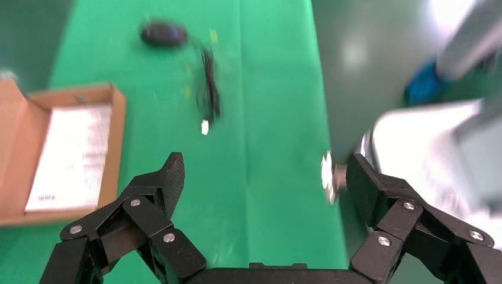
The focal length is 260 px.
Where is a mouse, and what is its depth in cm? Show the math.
Position in the image: (163, 34)
Endpoints: (141, 31), (187, 36)
Size in pixels = sqrt((187 - 141)^2 + (36 - 31)^2) = 46 px
Physical size: about 9.8 cm
Depth = focal length * physical size / size in pixels = 260 * 9.8 / 46 = 55.4 cm
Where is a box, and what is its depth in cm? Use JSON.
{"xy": [25, 112], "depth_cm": 46.5}
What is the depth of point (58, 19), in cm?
62.3
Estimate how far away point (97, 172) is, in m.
0.459
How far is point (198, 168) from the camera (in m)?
0.456
